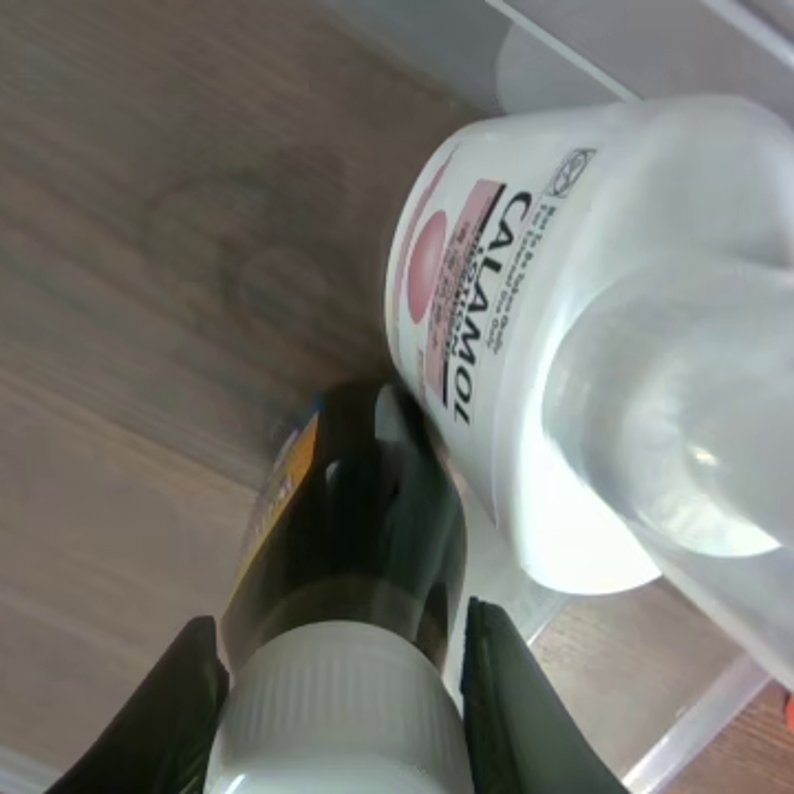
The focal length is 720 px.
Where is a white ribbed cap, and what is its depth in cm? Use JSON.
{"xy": [340, 717], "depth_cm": 7.2}
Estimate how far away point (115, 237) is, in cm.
17.3
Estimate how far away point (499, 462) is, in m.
0.091
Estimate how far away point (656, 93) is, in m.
0.162
